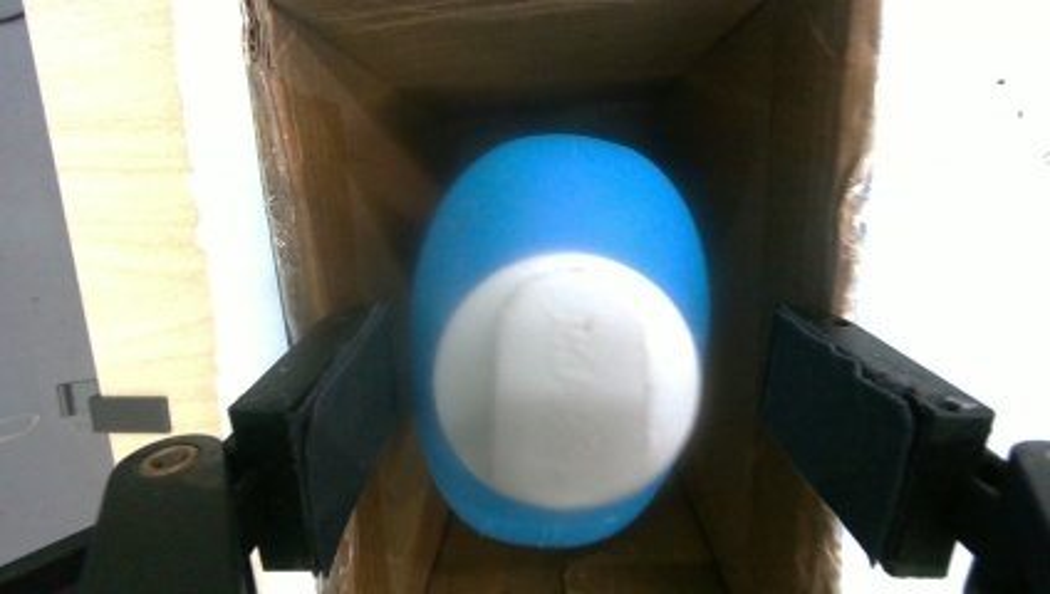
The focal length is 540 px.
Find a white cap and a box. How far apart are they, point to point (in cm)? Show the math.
White cap: pixel (565, 362), depth ≈ 5.8 cm
Box: pixel (724, 82), depth ≈ 13.4 cm
Gap in the image plane ≈ 7.6 cm
Depth gap = 13.4 − 5.8 = 7.6 cm
Straight-line distance = √(gap in the image plane² + depth gap²) = √(7.6² + 7.6²) = 10.7 cm
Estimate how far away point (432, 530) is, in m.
0.165
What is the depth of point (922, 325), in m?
0.253
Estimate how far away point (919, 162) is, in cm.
24.1
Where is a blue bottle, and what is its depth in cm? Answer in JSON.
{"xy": [558, 290], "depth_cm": 5.7}
